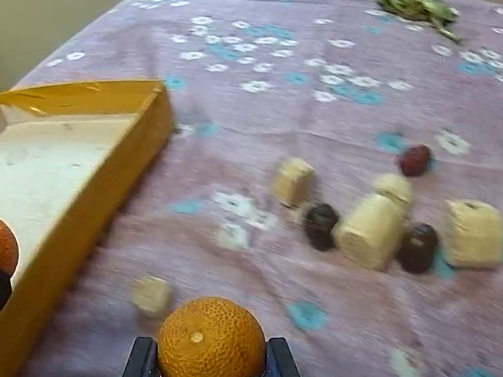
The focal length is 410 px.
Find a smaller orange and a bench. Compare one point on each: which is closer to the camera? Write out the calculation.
Smaller orange: at (211, 351), depth ≈ 10.4 cm
Bench: at (441, 331), depth ≈ 17.9 cm
Comparison: 10.4 < 17.9
Closer: smaller orange
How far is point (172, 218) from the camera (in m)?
0.26
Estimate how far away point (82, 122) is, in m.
0.38
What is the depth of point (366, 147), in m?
0.28
